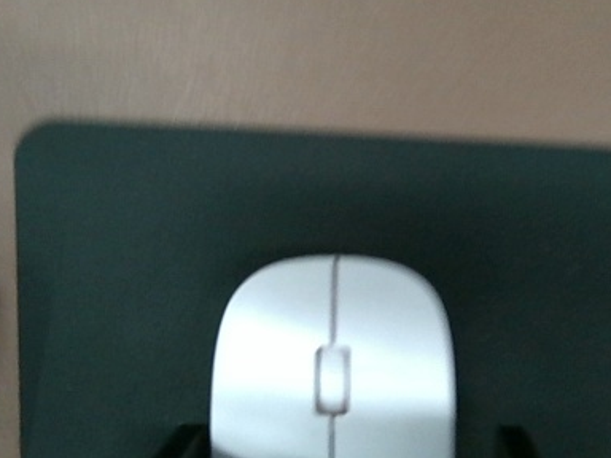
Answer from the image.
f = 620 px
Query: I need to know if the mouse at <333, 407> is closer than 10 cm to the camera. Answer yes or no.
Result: no
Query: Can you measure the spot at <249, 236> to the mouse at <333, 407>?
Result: 4.9 cm
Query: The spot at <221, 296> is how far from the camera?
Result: 16.8 cm
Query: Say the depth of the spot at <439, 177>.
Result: 15.9 cm
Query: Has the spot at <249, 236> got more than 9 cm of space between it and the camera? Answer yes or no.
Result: yes
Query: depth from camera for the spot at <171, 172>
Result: 16.6 cm
